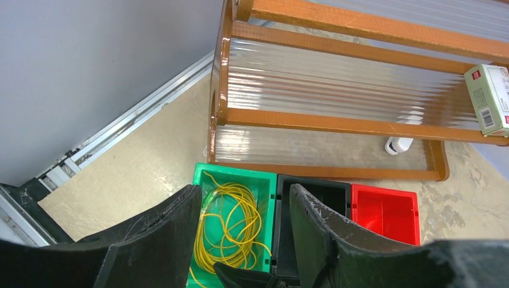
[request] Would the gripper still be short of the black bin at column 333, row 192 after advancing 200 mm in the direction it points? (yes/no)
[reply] no
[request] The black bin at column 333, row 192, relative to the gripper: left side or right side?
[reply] Should be right.
